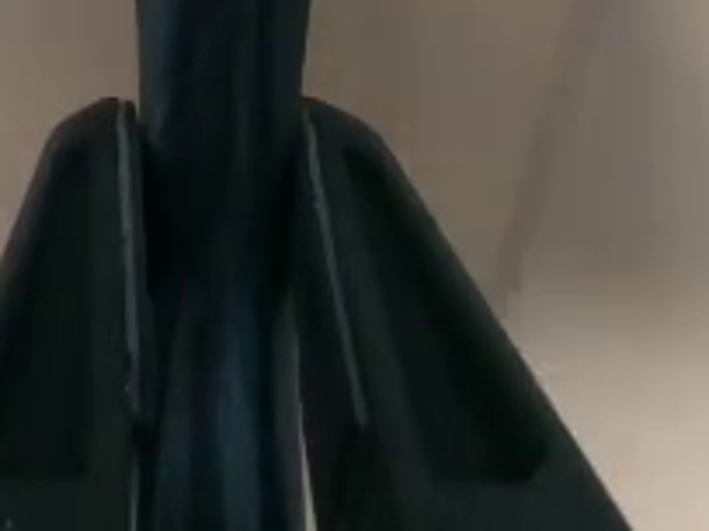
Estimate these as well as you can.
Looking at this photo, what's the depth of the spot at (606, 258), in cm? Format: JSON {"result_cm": 17.6}
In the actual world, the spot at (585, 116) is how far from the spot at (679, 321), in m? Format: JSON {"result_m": 0.033}
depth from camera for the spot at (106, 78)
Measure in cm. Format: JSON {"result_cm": 16.4}
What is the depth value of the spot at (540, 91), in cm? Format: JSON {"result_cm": 17.4}
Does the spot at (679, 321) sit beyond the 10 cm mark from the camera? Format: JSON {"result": true}
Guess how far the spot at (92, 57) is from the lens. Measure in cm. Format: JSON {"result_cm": 16.4}
